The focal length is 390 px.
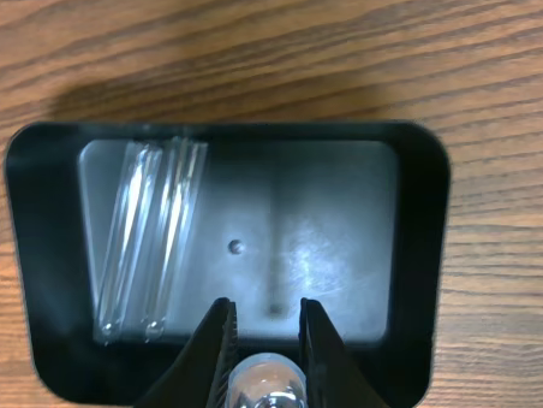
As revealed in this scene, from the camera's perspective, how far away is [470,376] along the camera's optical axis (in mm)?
216

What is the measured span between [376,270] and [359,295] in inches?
0.66

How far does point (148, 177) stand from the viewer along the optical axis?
20.1cm

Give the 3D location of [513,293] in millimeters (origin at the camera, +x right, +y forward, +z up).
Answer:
(127, 204, -47)

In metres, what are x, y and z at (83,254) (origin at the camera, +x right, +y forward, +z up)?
(-0.101, 0.209, -0.027)

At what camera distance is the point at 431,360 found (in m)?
0.166

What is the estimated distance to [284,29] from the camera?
0.186 m

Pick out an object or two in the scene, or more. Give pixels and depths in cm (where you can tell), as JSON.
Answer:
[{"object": "tray", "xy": [421, 224], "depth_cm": 17.9}, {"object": "test tube", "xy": [261, 385]}]

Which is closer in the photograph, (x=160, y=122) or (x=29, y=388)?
(x=160, y=122)

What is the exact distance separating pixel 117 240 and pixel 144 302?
3.8cm

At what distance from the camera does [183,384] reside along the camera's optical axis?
0.065m

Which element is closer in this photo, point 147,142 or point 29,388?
point 147,142

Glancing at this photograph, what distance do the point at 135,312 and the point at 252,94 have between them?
0.134 meters

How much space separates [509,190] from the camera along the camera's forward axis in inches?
7.64

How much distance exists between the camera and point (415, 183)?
0.611 ft

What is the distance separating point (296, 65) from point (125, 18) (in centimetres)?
8.7

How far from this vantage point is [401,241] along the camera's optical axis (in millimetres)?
197
